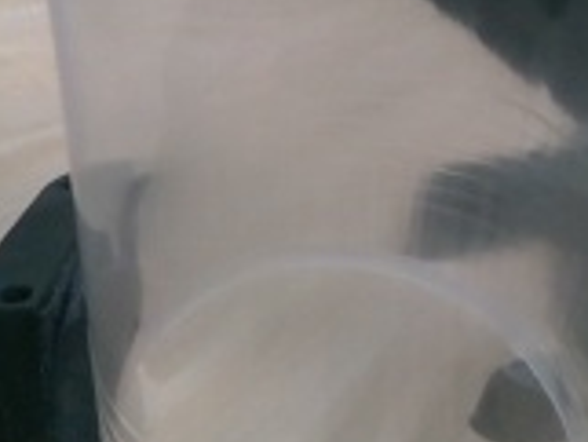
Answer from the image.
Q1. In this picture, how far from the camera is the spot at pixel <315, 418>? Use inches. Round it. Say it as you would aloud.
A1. three inches

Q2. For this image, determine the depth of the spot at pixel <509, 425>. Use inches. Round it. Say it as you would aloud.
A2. three inches

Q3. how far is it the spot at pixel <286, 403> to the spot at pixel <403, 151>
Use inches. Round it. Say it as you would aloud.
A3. one inch

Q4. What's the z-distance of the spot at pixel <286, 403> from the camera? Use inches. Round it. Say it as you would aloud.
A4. three inches

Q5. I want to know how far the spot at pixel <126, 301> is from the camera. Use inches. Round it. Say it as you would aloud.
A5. three inches

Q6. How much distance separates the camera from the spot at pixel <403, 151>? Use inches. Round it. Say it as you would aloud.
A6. two inches

